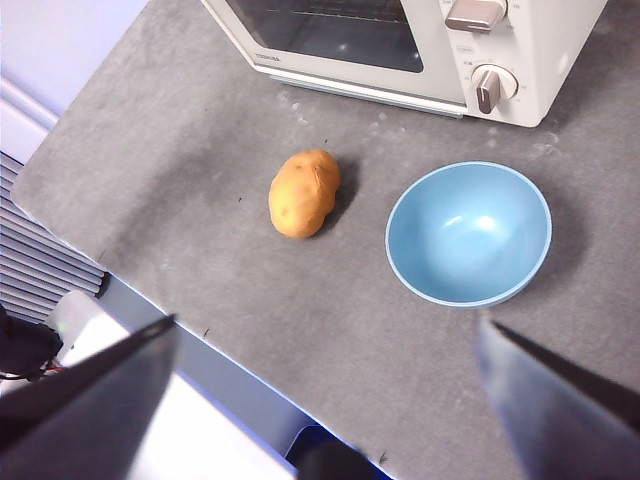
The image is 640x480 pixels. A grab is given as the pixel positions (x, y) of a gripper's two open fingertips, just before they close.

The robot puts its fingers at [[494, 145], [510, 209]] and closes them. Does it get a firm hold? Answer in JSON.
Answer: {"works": false, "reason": "slips"}

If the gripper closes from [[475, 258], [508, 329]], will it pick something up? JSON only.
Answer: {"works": true}

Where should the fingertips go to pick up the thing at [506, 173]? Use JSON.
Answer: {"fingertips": [[386, 274], [450, 251]]}

